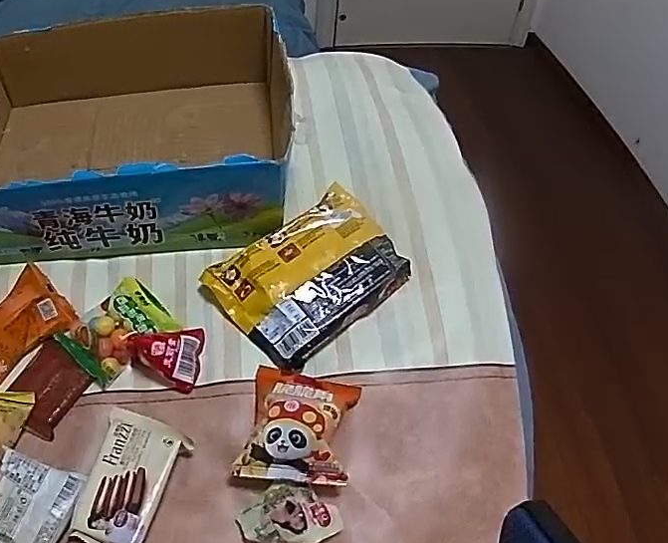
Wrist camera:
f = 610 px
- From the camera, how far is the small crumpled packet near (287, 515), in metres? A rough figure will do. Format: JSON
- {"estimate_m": 0.44}
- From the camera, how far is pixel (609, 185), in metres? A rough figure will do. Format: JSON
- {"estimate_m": 1.98}
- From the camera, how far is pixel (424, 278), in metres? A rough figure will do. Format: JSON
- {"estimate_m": 0.58}
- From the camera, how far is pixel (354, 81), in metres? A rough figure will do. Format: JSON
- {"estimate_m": 0.74}
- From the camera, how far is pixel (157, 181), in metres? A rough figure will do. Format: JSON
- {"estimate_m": 0.50}
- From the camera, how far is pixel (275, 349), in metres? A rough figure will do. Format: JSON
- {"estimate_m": 0.52}
